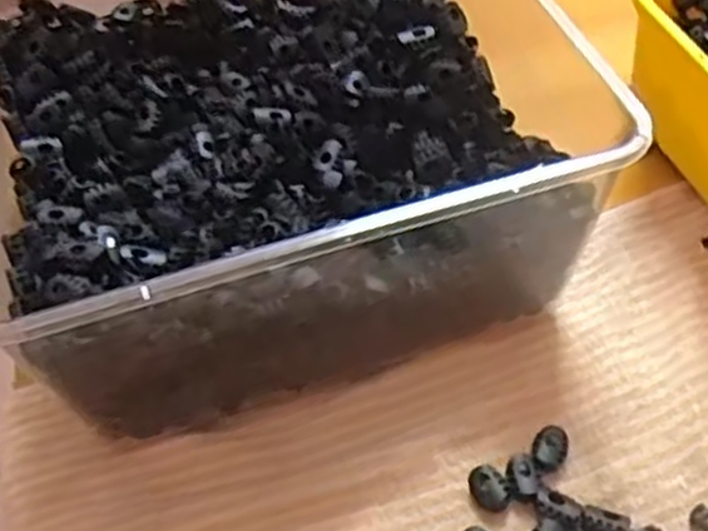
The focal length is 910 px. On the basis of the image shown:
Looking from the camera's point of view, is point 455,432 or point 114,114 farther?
point 114,114

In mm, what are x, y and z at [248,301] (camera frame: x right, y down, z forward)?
(-46, 16, 399)

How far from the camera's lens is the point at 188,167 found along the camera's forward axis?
499mm

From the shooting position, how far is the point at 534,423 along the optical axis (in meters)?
0.461

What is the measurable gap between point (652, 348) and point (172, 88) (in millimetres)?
318

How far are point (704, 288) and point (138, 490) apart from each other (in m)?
0.325

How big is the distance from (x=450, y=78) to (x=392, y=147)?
5.2cm

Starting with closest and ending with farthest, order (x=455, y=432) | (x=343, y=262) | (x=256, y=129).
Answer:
(x=343, y=262)
(x=455, y=432)
(x=256, y=129)

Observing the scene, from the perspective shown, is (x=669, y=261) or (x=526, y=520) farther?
(x=669, y=261)

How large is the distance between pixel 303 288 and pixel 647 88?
0.274 m

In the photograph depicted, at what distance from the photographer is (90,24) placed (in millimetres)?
553

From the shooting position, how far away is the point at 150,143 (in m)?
0.535

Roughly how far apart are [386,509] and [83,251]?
0.188 m

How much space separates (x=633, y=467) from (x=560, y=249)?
11.4cm

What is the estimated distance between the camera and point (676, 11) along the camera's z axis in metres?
0.589

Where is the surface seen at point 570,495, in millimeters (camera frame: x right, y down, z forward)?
(104, 111, 434)

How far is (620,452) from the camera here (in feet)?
1.466

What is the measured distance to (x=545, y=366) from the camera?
1.578 feet

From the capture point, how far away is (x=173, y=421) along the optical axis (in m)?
0.452

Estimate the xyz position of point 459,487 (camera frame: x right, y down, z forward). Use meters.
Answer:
(0.052, 0.109, 0.443)

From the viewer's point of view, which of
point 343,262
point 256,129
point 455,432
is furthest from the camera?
point 256,129

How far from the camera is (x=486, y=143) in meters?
0.513

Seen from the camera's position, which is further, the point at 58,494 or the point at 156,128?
the point at 156,128
